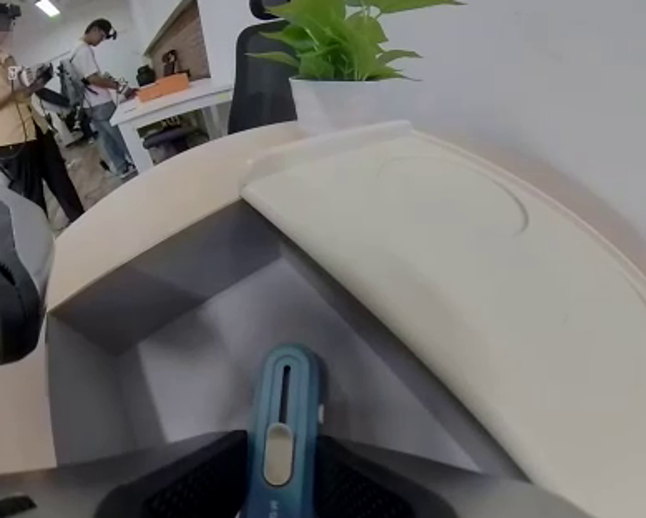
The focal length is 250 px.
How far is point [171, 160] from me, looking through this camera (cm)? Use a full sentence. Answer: Point [171, 160] is at a depth of 38.0 cm.
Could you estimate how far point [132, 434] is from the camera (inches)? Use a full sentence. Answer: In this image, the depth of point [132, 434] is roughly 3.8 in.
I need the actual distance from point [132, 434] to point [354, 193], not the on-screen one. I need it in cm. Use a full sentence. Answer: The 3D distance between point [132, 434] and point [354, 193] comes to 18.8 cm.
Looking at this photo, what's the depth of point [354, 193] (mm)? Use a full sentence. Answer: The distance from the camera to point [354, 193] is 132 mm.
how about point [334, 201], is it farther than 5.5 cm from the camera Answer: Yes.
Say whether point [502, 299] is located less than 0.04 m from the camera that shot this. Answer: No.
